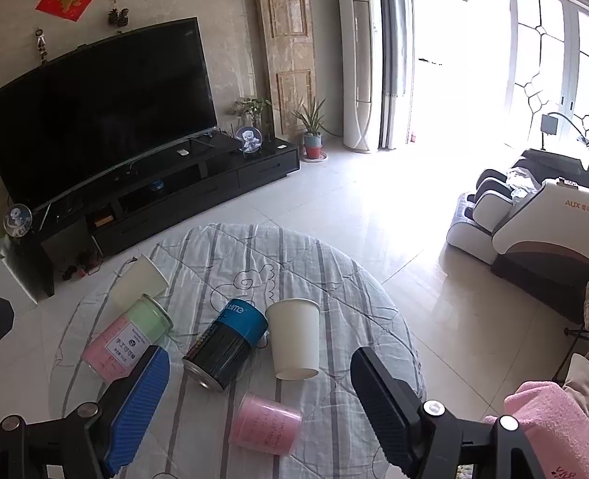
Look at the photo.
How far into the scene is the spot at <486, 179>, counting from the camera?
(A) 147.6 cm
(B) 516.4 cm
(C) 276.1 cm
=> (A) 147.6 cm
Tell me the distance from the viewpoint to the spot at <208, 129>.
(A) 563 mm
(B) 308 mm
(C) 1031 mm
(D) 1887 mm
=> (D) 1887 mm
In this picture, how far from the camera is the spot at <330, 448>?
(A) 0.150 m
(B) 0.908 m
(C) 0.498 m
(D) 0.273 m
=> (D) 0.273 m
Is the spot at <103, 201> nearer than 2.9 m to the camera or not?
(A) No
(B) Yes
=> (B) Yes
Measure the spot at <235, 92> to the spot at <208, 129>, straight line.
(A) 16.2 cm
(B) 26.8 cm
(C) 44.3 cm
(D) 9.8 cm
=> (C) 44.3 cm
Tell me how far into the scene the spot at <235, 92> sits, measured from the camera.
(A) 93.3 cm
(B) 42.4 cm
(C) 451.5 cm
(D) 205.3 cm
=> (D) 205.3 cm
